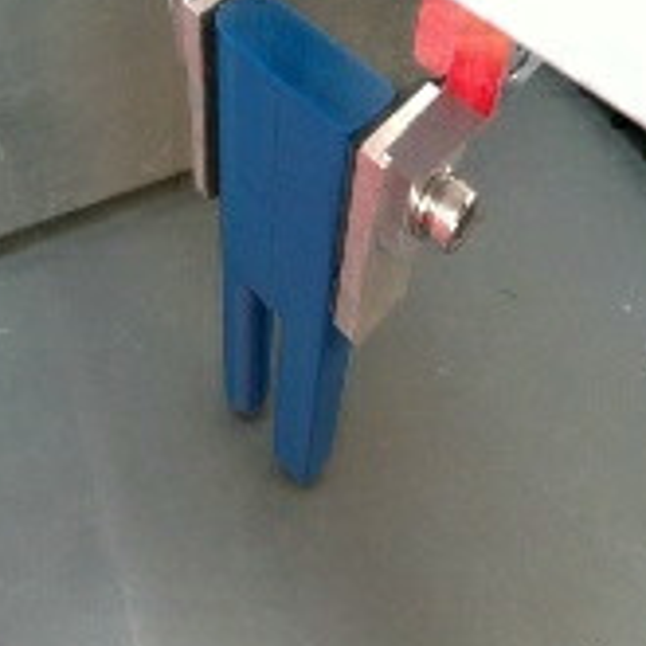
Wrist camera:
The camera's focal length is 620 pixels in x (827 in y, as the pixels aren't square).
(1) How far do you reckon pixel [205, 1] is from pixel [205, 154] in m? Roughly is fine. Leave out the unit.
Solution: 0.03
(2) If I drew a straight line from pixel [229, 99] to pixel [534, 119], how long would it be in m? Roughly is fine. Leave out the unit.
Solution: 0.20
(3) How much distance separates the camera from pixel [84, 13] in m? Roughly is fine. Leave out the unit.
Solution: 0.23
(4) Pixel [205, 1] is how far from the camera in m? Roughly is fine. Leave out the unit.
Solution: 0.13
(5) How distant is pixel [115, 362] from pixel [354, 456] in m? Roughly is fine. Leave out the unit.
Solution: 0.09
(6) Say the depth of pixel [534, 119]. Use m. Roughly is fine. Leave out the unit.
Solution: 0.30
